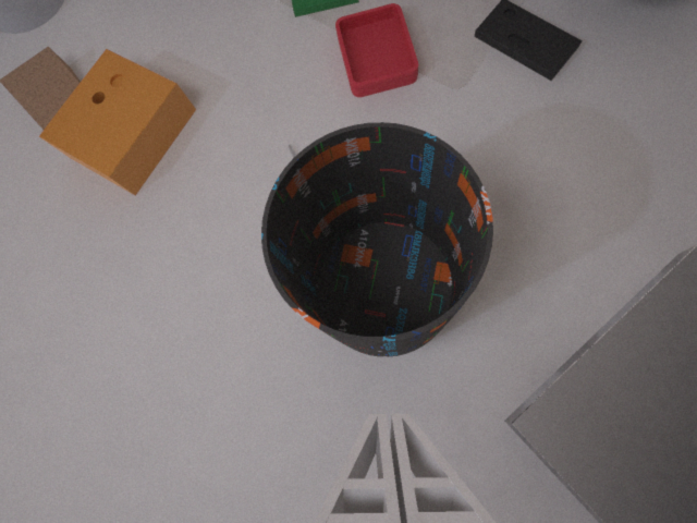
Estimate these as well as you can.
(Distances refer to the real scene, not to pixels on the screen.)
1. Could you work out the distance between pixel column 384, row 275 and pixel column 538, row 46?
9 in
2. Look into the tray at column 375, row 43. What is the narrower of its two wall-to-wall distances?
2 in
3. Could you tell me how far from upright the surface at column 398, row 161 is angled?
1 deg
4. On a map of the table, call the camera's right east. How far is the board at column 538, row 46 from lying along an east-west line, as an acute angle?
40 deg
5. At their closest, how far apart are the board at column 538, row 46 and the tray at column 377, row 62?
2 in
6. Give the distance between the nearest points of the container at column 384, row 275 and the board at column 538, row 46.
6 in
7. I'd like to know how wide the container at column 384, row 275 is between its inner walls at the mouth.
4 in
